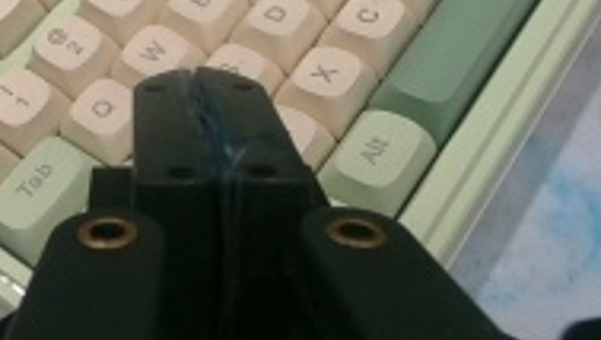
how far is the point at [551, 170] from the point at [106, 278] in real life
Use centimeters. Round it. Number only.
13
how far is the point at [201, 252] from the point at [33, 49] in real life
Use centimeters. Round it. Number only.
10
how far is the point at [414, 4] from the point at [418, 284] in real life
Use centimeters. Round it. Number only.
11
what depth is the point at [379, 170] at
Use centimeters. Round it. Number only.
14
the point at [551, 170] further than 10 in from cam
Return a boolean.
false
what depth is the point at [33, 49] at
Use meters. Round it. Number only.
0.16
